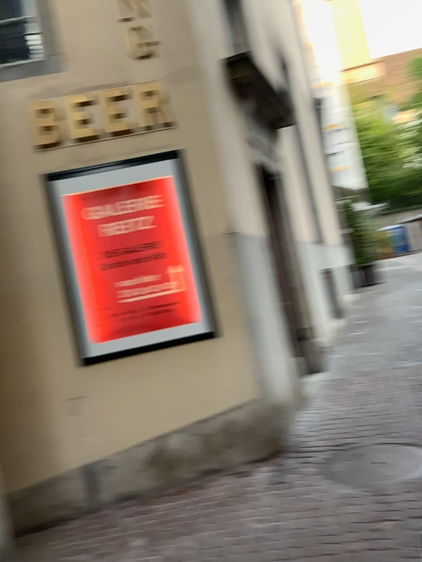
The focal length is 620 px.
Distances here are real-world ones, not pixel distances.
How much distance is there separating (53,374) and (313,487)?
2.01 m

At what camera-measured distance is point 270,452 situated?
15.5ft

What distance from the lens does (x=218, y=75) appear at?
4.80 m

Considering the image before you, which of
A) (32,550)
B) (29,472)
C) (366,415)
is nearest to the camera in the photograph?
(32,550)

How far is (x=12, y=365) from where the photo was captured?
4.57 m

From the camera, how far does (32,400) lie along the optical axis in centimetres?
457

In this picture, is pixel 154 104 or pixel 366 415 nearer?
pixel 154 104

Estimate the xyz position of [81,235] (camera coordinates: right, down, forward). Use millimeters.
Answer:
(-978, -347, 4710)

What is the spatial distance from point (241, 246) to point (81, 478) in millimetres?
2051

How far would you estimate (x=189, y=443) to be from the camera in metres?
4.62

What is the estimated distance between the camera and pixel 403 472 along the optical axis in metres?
3.88

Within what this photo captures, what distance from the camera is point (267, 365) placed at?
15.7ft

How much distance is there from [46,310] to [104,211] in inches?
33.6

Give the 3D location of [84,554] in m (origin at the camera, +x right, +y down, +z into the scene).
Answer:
(-0.75, 1.61, 3.74)

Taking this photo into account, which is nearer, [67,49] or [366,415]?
[67,49]

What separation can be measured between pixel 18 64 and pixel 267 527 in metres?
3.66

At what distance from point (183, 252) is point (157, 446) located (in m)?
1.44

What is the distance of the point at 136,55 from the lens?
4695 mm

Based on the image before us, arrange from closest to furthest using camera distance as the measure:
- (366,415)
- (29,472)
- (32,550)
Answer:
1. (32,550)
2. (29,472)
3. (366,415)

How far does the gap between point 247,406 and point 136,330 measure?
1001 millimetres

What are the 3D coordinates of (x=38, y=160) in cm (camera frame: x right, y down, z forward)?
(-128, -90, 460)

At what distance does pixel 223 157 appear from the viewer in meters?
4.70
